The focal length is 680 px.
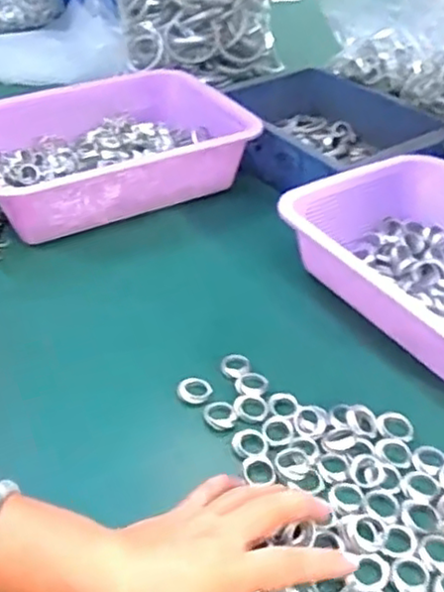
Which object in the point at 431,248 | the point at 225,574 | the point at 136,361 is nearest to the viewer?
the point at 225,574

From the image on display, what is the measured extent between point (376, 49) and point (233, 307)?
1.423 ft

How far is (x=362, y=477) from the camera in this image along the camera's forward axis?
45.4 cm

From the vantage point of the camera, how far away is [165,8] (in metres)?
0.850

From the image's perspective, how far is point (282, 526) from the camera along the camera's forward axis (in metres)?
0.395

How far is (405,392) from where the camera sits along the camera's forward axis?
0.526 metres

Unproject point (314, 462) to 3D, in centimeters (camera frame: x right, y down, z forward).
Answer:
(6.2, 11.2, 46.2)

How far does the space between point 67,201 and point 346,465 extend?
1.268 ft

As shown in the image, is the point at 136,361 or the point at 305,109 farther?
the point at 305,109

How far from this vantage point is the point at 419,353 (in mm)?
523

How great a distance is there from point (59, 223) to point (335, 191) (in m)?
0.274

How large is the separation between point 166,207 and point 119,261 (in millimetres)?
101

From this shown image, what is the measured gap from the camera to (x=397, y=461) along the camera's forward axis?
471 mm

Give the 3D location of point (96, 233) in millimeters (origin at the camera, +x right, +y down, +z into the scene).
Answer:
(-129, -64, 687)

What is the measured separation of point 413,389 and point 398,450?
0.227 ft

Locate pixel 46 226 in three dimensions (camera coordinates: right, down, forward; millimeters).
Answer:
(-178, -70, 675)

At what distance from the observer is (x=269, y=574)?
0.362m

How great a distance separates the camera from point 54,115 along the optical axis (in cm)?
79.5

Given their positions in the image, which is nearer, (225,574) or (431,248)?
(225,574)

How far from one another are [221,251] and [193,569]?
366 mm

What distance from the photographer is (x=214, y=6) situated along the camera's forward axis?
33.75 inches

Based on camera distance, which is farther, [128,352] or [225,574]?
[128,352]

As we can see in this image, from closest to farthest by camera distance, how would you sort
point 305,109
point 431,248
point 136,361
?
point 136,361 < point 431,248 < point 305,109
